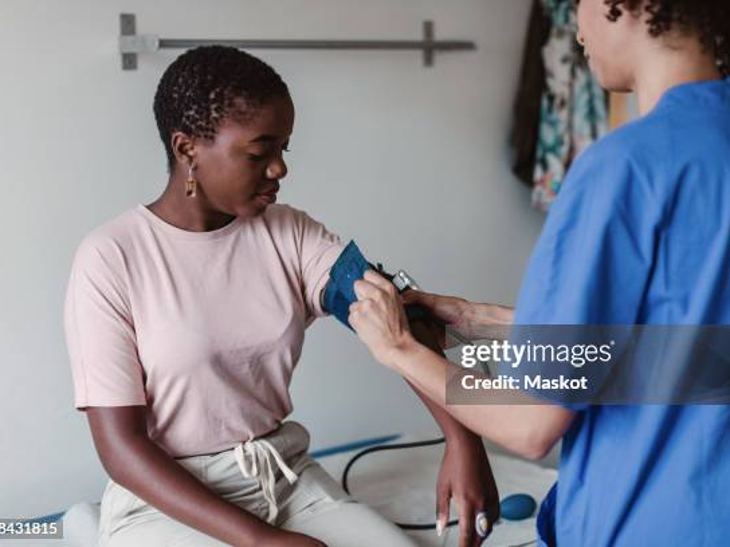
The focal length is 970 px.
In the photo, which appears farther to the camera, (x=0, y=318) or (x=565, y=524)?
(x=0, y=318)

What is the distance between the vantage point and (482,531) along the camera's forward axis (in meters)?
1.32

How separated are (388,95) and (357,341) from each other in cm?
64

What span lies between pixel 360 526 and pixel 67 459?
3.01 ft

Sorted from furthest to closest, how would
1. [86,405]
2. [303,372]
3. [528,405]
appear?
[303,372] → [86,405] → [528,405]

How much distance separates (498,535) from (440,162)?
118cm

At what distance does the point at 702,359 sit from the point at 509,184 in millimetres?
1847

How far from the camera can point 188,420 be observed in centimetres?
144

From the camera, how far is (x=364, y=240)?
2525mm

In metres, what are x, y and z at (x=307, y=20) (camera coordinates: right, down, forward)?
(-0.14, -0.61, 2.34)

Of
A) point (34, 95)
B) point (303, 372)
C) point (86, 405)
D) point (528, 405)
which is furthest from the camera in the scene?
point (303, 372)

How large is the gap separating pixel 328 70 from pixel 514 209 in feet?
2.46

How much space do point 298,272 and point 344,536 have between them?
0.42m

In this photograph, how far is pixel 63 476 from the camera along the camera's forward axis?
2137 millimetres

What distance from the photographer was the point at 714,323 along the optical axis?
3.13 feet

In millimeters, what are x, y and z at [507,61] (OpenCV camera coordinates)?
(404, -602, 2743)

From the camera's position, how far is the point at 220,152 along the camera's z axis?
1392mm

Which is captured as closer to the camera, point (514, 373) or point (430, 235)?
point (514, 373)

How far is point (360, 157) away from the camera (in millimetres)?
2479

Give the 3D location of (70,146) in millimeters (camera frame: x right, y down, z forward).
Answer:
(-620, -267, 2047)

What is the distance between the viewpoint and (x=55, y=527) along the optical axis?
178cm

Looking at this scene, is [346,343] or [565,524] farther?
[346,343]

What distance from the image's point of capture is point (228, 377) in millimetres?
1457
